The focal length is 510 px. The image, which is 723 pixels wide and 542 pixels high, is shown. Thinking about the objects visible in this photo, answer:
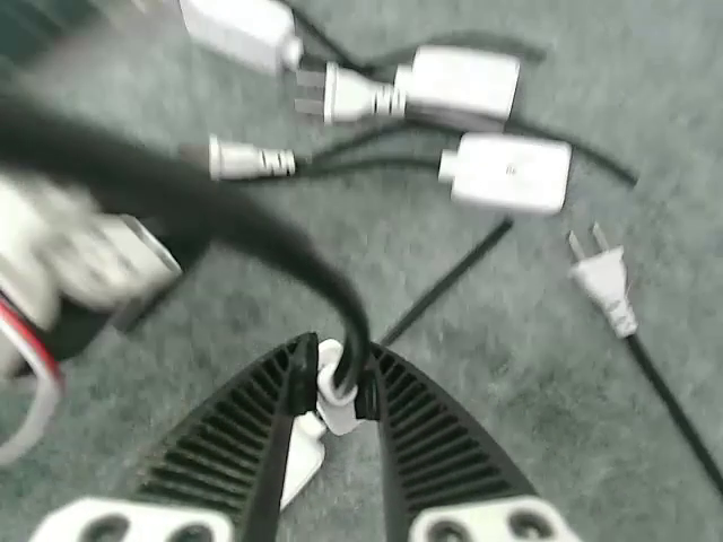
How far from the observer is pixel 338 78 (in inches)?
9.67

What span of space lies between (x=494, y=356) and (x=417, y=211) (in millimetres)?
82

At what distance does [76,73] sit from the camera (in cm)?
26.9

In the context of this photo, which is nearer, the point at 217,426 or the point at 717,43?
the point at 217,426

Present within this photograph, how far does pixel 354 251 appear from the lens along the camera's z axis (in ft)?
0.845

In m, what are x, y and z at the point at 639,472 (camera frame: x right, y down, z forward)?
(0.132, 0.096, 0.238)

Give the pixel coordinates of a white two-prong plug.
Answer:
(330, 395)

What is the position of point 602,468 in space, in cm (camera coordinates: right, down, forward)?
(11.4, 9.4, 23.8)

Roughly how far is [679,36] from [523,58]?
0.337 feet

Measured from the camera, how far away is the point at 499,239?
0.263 metres

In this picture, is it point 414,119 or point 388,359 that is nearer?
point 388,359

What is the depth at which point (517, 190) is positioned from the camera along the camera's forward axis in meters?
0.233

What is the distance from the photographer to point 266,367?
0.115m

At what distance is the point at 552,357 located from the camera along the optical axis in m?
0.250

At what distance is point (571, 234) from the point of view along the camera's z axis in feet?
0.856

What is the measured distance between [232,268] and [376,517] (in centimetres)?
13.1

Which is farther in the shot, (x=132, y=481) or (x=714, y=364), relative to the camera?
(x=714, y=364)

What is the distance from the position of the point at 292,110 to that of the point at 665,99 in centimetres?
20.9
